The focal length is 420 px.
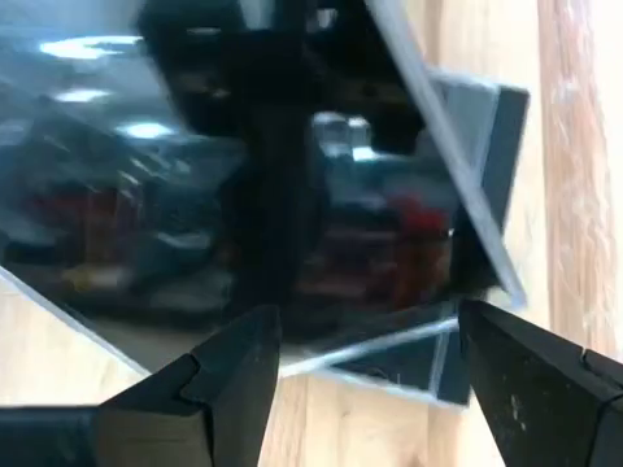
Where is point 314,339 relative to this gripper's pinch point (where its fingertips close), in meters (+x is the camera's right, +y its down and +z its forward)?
(-0.013, 0.019, 0.048)

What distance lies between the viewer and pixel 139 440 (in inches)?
1.69

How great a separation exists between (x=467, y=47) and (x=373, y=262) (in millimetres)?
98

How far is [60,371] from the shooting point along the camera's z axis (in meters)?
0.160

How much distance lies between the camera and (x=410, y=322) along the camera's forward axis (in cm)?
15.7

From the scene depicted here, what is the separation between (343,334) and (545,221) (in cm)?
9.0

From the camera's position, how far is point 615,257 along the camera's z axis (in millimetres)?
157

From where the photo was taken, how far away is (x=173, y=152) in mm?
166

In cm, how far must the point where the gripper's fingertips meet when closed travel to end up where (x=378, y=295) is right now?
5.1

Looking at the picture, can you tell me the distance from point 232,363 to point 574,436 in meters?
0.055

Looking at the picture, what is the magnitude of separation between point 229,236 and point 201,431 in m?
0.110

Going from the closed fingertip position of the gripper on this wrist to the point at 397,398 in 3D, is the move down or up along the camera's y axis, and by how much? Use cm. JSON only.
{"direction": "down", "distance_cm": 4.1}

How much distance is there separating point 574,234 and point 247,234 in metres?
0.127

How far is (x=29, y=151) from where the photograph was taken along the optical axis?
168 mm

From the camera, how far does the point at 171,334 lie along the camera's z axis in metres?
0.160

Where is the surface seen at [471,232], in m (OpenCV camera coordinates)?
(0.062, 0.000, 0.160)

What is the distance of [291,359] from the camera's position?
0.156 m

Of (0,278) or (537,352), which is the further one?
(0,278)

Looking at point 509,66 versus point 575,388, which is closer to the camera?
point 575,388

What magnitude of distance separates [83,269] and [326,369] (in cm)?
10.1

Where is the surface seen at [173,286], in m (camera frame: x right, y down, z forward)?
(-0.053, 0.020, 0.162)

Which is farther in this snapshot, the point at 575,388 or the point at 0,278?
the point at 0,278

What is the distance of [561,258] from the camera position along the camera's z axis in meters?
0.158

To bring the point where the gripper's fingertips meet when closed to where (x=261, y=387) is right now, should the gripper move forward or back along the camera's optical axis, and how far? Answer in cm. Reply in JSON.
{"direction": "back", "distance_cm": 2.3}

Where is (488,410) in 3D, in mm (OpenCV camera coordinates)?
(39, 39, 89)
